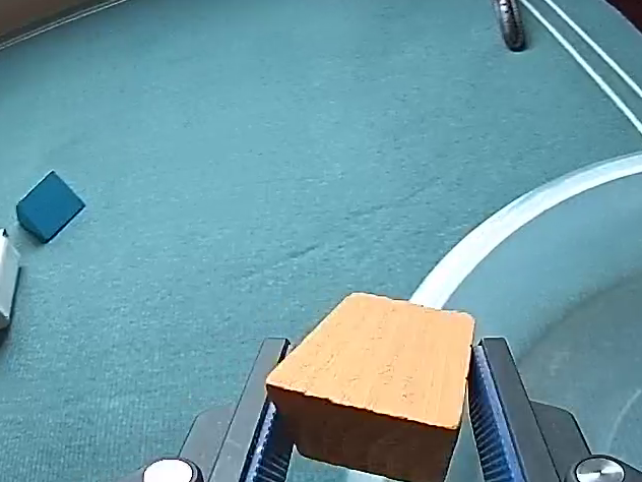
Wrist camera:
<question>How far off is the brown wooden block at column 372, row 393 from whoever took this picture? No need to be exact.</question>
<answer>0.10 meters.</answer>
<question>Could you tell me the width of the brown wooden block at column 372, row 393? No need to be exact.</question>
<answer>Just about 0.03 meters.</answer>
